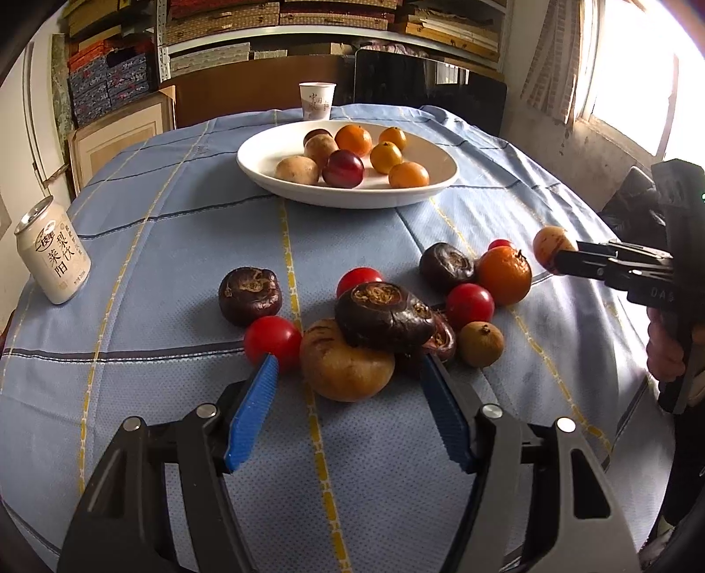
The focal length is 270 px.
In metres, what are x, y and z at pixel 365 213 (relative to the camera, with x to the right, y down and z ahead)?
(0.015, -0.072, 0.248)

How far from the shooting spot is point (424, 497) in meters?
0.097

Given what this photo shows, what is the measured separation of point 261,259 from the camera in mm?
201

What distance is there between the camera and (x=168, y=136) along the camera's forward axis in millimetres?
441

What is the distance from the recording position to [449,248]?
0.193 metres

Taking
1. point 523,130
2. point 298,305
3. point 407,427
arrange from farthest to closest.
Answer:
point 523,130, point 298,305, point 407,427

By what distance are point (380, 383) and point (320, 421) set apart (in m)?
0.038

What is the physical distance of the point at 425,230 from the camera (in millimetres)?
239

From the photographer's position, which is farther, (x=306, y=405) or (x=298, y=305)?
(x=298, y=305)

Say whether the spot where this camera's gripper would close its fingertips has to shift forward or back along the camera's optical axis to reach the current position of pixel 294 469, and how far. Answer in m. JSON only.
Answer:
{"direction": "back", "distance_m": 0.024}

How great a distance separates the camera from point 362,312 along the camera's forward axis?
4.73 inches

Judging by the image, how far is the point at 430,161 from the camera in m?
0.315

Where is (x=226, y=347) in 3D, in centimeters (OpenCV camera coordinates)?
(-7.4, 3.4, 15.0)

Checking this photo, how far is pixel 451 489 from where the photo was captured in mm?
99

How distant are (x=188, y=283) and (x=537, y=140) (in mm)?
1813

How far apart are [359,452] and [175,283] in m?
0.175

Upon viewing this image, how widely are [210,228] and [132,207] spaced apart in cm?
15.0

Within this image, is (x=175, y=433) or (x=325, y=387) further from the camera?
(x=325, y=387)

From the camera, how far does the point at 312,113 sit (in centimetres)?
45.3

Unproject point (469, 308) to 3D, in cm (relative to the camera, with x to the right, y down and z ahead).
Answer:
(7.4, 1.1, 15.4)

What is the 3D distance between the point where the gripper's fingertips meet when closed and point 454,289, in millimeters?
85

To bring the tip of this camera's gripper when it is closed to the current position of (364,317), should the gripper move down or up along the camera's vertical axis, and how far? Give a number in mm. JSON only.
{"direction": "up", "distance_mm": 23}

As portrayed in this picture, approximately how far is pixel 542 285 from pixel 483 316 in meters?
0.112

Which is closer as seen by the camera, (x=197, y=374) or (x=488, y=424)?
(x=488, y=424)

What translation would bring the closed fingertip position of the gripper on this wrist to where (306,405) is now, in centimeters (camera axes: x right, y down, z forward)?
(-2.2, 2.4, 0.0)

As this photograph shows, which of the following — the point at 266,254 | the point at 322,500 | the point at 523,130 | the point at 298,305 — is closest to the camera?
the point at 322,500

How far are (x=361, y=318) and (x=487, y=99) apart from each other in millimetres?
1742
